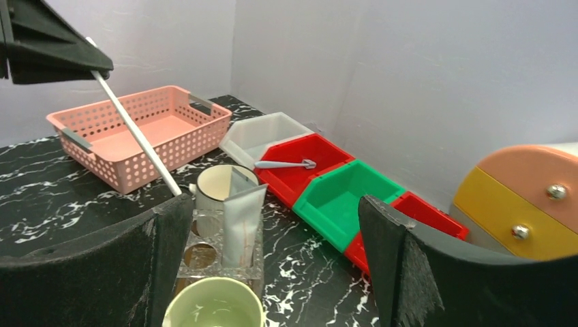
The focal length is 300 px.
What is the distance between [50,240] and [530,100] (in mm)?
815

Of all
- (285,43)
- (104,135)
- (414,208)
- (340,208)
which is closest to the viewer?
(414,208)

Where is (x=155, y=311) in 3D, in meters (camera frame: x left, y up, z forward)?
(0.049, -0.053, 0.106)

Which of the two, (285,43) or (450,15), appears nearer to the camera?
(450,15)

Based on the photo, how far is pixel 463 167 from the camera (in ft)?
2.045

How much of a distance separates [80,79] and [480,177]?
55.9 cm

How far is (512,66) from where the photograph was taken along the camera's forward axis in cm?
52.2

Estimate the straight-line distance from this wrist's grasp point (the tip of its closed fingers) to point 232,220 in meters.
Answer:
0.149

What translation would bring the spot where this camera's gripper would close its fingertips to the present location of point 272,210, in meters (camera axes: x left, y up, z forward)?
(0.025, -0.066, 0.409)

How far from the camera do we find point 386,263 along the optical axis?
10.8 cm

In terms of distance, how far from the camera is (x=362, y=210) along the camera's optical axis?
0.143 m

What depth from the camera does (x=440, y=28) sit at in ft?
1.875

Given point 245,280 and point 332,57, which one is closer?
point 245,280

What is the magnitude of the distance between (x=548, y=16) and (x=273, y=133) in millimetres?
560

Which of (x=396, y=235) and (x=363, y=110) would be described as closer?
(x=396, y=235)

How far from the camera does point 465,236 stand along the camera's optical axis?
0.497m

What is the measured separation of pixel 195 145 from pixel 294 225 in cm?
26.9

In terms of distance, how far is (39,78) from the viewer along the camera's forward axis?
0.281 meters

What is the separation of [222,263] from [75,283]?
0.271 metres

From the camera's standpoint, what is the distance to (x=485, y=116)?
1.875 feet

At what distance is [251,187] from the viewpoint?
1.040 ft

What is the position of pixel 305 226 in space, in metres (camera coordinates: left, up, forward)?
(-0.028, -0.110, 0.540)

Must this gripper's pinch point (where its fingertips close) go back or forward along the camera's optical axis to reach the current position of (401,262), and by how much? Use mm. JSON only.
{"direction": "back", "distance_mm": 54}

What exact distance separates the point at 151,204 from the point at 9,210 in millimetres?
202

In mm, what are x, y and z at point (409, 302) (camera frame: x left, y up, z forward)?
(-36, -41, 88)

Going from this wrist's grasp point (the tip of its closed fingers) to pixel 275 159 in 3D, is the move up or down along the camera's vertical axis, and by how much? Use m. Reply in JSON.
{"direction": "up", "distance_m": 0.032}

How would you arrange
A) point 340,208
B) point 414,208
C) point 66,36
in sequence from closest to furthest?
point 66,36 < point 414,208 < point 340,208
